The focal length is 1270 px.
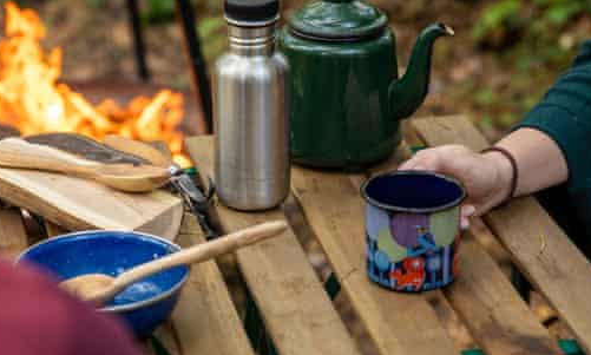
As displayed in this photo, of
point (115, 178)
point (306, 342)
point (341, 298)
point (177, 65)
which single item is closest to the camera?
point (306, 342)

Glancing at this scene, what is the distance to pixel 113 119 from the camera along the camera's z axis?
2844 millimetres

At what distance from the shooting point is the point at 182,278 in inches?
58.6

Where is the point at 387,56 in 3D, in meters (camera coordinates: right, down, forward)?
(0.13, -0.17, 1.82)

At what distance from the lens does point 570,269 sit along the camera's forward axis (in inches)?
65.9

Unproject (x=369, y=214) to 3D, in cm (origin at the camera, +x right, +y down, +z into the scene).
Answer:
(9, 5, 158)

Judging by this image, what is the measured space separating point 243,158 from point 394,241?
286mm

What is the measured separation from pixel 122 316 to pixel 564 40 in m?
3.12

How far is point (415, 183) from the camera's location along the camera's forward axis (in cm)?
166

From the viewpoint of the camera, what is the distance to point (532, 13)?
4.41m

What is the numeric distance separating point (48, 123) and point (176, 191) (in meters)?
1.04

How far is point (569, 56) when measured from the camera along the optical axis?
166 inches

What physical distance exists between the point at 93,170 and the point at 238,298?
136 centimetres

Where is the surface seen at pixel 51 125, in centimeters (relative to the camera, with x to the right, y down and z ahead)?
(-53, -11, 276)

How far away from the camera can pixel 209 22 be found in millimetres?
4690

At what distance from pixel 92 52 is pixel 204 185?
2.89 m

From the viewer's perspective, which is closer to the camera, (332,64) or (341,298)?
(332,64)

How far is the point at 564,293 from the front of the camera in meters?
1.61

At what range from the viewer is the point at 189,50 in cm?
278

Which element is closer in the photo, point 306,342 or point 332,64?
point 306,342

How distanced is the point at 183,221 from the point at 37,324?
0.98m

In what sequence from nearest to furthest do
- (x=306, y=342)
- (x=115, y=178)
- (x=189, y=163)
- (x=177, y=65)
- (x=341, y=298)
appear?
(x=306, y=342), (x=115, y=178), (x=189, y=163), (x=341, y=298), (x=177, y=65)

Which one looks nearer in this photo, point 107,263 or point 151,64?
point 107,263
